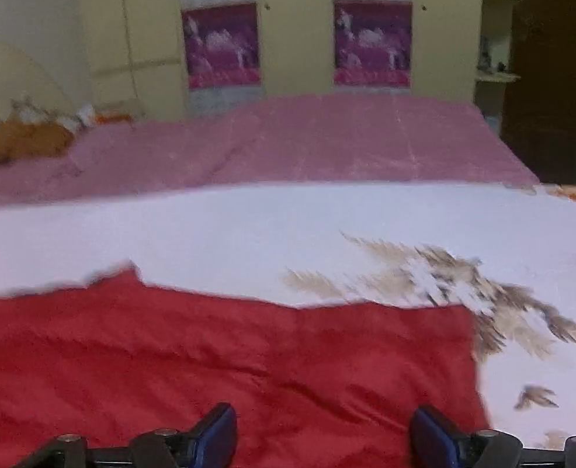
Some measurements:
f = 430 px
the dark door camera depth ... 87 inches
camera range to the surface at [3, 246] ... 14 inches
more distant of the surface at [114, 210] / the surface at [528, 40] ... the surface at [528, 40]
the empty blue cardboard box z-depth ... not in this picture
